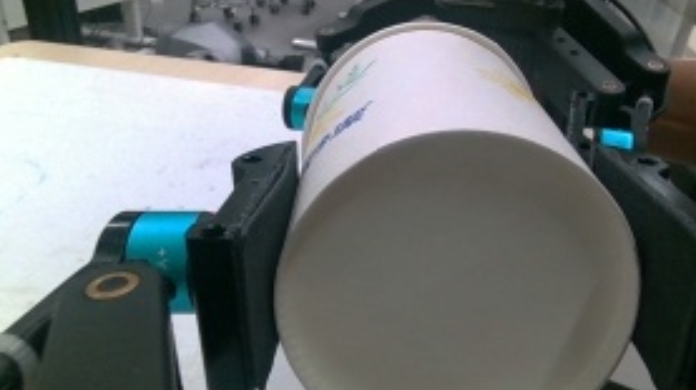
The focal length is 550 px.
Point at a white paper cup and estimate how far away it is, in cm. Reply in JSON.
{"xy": [458, 278], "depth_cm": 7.7}
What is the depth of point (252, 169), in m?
0.092
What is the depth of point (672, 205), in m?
0.081
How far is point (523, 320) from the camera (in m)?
0.080
